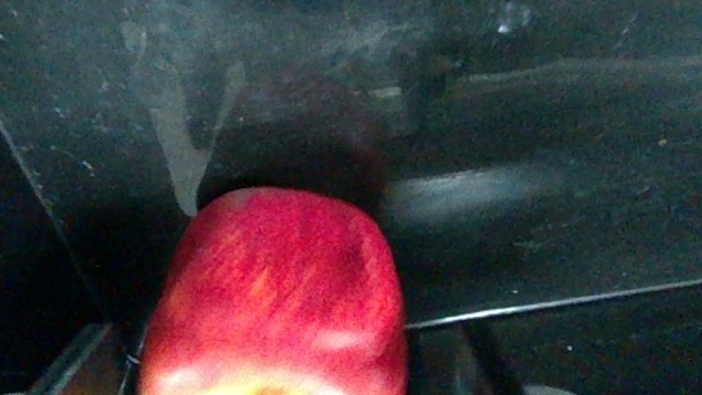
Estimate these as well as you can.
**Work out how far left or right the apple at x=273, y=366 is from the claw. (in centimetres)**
0.2 left

